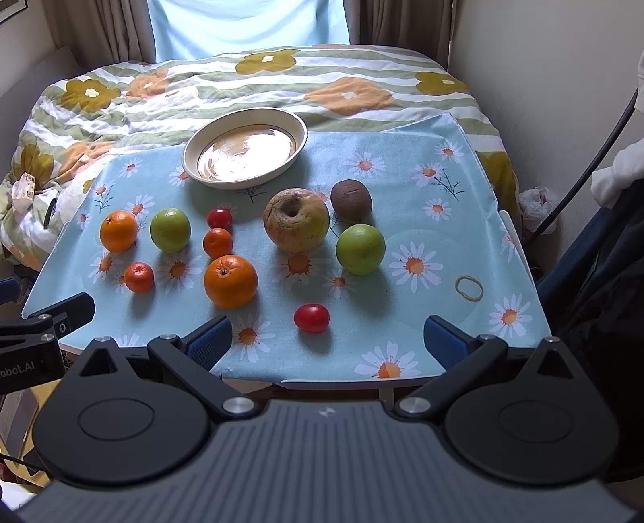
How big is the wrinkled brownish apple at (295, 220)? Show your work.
Actual size ~ 7.1 cm
Endpoints: (263, 220), (329, 220)
Apparent size = 329 - 263 = 66 px
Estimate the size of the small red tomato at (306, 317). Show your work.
Actual size ~ 3.5 cm
Endpoints: (293, 315), (329, 321)
Apparent size = sqrt((329 - 293)**2 + (321 - 315)**2) = 36 px
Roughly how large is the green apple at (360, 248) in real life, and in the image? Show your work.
Actual size ~ 5.2 cm
Endpoints: (343, 266), (378, 231)
Apparent size = sqrt((378 - 343)**2 + (266 - 231)**2) = 49 px
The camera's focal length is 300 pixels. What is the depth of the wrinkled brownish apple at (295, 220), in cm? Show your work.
Distance from the camera = focal length * actual size / apparent size = 300 * 7.1 / 66 = 32.3 cm
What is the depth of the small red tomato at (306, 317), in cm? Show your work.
Distance from the camera = focal length * actual size / apparent size = 300 * 3.5 / 36 = 29.2 cm
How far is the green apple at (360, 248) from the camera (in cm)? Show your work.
Distance from the camera = focal length * actual size / apparent size = 300 * 5.2 / 49 = 31.8 cm
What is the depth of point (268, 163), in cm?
43.3
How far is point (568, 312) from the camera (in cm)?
33.6
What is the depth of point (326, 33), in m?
1.377
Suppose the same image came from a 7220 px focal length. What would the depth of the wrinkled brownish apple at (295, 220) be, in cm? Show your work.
Distance from the camera = focal length * actual size / apparent size = 7220 * 7.1 / 66 = 776.7 cm
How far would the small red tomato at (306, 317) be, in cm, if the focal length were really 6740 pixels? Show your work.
Distance from the camera = focal length * actual size / apparent size = 6740 * 3.5 / 36 = 655.3 cm
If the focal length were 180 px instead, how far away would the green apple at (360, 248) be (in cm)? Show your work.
Distance from the camera = focal length * actual size / apparent size = 180 * 5.2 / 49 = 19.1 cm
